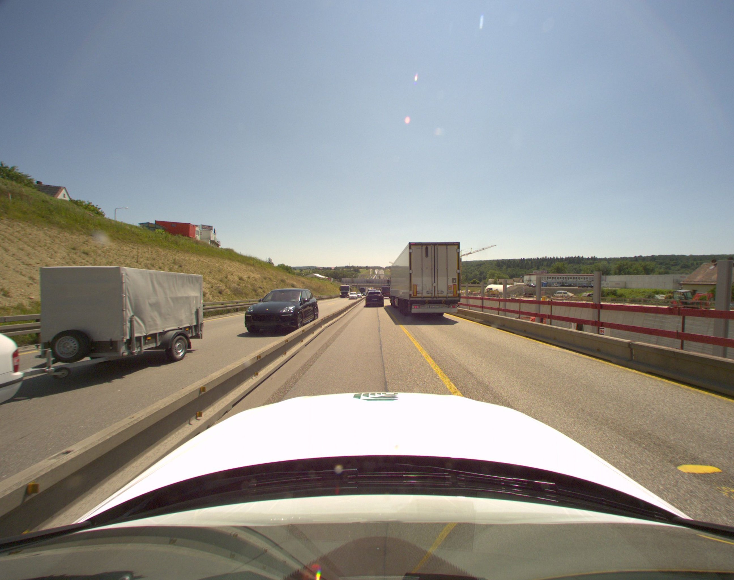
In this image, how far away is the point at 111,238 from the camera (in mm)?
22678

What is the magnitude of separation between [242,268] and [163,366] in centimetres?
4161

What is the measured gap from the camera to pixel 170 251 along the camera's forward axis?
29.2 metres

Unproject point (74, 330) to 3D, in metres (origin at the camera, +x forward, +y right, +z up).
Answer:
(4.09, -4.43, -0.62)

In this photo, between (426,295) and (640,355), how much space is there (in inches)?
344

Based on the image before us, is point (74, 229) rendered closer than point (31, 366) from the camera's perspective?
No

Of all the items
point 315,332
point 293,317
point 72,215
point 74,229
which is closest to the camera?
point 315,332

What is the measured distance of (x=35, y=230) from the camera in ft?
55.8

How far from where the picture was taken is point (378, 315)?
17.2 metres

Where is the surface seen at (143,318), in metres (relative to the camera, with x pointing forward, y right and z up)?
(5.68, -4.72, -0.62)

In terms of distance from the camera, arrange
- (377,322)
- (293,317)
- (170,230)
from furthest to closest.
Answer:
(170,230) → (377,322) → (293,317)

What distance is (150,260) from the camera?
23717mm

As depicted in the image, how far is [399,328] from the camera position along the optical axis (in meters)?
11.1

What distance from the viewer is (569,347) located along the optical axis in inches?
278

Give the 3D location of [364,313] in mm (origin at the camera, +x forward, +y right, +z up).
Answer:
(18379, -495, -1685)

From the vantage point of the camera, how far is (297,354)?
6584 mm

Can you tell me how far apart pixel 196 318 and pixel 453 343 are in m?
7.01

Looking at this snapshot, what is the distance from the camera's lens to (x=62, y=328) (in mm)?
3922

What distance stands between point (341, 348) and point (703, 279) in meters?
83.6

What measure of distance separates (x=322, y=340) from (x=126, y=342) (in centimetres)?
457

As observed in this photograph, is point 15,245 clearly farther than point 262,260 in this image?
No

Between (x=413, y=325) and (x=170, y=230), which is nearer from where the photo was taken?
(x=413, y=325)

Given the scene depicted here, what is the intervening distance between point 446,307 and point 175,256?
2849 centimetres
